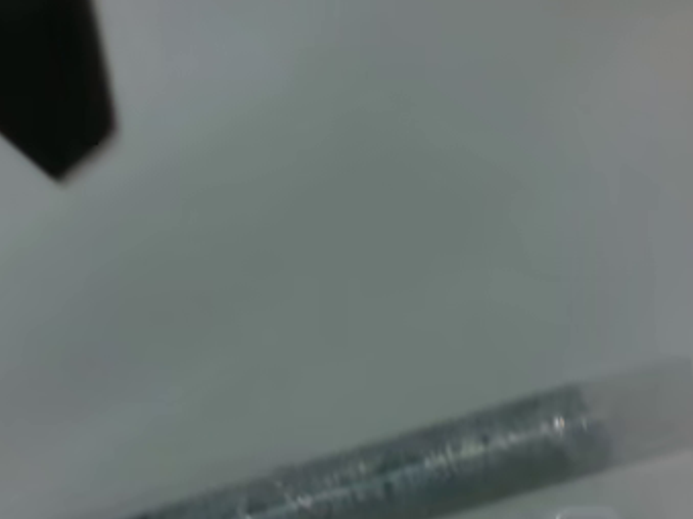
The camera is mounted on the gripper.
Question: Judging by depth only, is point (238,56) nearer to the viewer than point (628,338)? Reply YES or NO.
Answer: NO

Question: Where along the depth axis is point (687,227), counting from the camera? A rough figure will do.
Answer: 23cm

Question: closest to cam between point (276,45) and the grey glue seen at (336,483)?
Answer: The grey glue seen at (336,483)

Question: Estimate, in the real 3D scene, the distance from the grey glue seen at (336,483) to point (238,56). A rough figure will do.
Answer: 10cm

